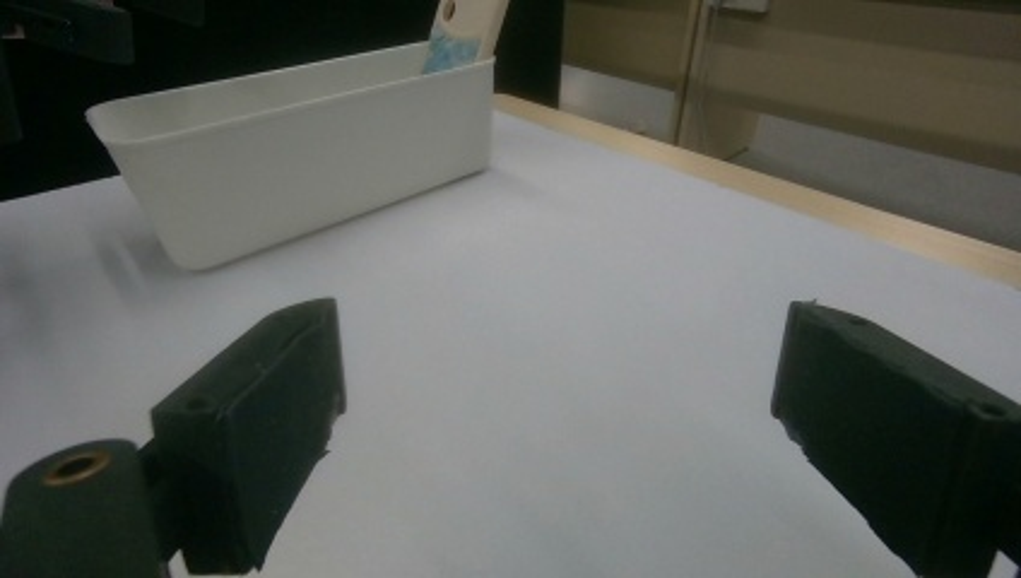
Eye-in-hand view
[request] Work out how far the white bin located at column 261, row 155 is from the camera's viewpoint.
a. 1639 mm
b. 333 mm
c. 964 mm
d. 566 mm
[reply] b
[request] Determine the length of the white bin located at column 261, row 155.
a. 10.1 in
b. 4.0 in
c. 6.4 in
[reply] a
